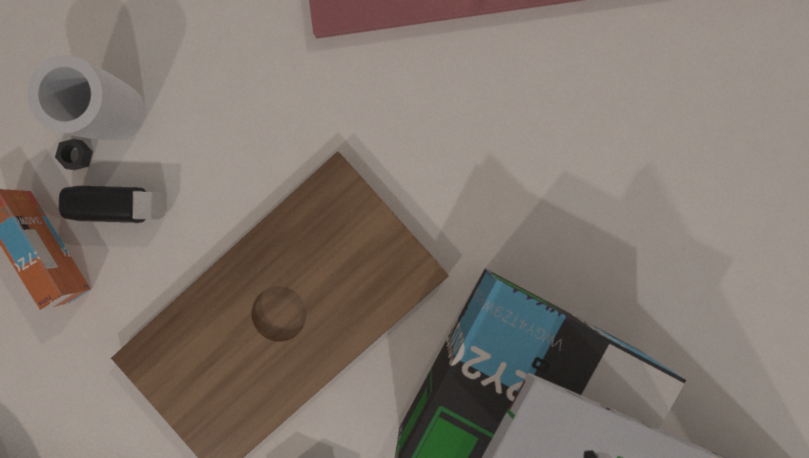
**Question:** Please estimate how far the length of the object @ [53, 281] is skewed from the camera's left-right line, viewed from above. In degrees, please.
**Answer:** 58°

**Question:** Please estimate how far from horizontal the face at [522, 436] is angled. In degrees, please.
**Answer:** 24°

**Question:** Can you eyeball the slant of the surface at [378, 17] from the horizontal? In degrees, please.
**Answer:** 0°

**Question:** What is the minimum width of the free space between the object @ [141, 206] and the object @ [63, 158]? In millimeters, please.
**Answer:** 9 millimetres

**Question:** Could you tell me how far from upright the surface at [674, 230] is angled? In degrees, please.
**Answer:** 90°

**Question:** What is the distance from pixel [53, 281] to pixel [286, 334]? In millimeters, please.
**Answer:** 105 millimetres

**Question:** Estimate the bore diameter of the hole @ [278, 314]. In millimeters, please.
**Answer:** 25 millimetres

